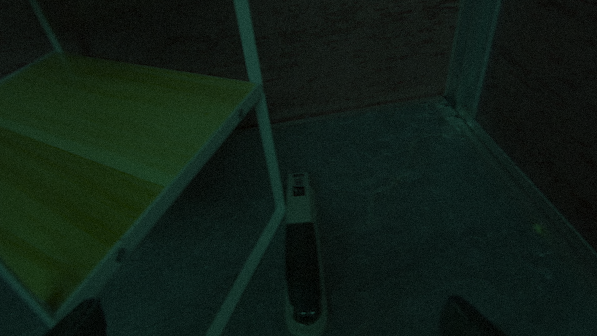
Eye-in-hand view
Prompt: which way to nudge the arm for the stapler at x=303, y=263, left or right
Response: I'm going with right.

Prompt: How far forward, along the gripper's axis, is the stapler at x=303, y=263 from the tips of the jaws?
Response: I'd say 138 mm.

